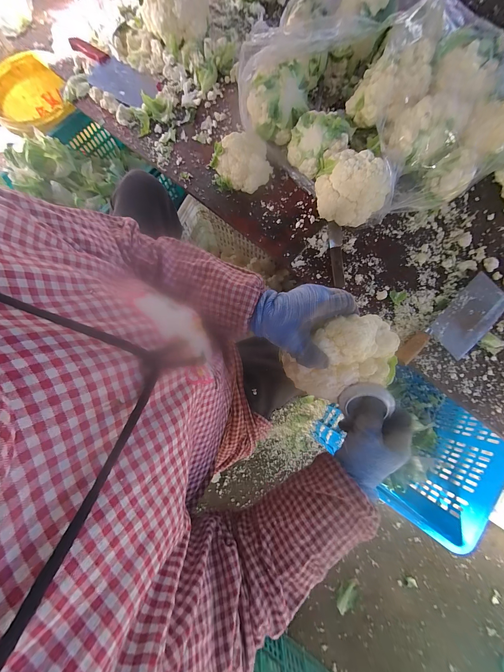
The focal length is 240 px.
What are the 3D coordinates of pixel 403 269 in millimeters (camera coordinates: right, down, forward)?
(342, -149, 530)

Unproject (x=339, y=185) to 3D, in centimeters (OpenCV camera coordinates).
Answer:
(17.5, -30.0, 47.0)

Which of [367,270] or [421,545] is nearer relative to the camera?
[367,270]

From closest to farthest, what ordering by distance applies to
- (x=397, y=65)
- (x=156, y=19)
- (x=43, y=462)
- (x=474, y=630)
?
(x=43, y=462), (x=397, y=65), (x=156, y=19), (x=474, y=630)

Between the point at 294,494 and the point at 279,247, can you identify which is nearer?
the point at 294,494

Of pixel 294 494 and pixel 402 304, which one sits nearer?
pixel 294 494

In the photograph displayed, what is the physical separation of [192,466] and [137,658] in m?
0.139

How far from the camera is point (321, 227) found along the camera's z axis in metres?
0.544

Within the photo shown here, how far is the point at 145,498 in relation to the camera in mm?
143

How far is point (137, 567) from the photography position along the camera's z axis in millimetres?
131

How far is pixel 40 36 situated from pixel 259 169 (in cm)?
163.8

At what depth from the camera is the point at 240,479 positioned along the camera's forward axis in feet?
2.595

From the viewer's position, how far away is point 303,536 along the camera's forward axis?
0.841ft

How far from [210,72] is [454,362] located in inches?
36.24

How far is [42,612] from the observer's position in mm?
96

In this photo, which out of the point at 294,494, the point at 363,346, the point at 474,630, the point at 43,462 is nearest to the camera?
the point at 43,462

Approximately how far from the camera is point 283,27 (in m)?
0.488

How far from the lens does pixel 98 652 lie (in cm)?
10.8

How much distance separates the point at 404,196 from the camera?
1.649 ft

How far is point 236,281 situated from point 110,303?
145 mm

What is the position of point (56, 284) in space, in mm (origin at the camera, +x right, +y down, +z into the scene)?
(-125, -33, 150)

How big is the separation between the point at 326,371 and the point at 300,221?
405 millimetres

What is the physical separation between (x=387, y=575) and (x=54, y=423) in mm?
1050
